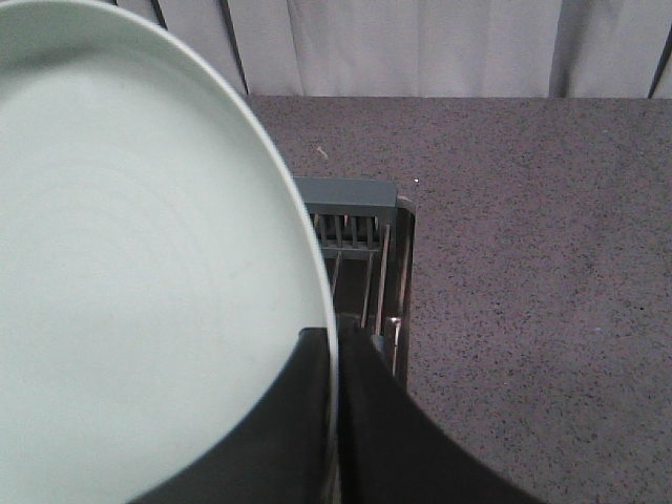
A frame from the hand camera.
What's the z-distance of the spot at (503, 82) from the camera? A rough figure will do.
596 millimetres
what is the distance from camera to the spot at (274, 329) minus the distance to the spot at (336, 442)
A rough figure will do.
38 millimetres
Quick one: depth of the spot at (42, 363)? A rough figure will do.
170 millimetres
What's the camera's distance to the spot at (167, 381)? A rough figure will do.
158 millimetres
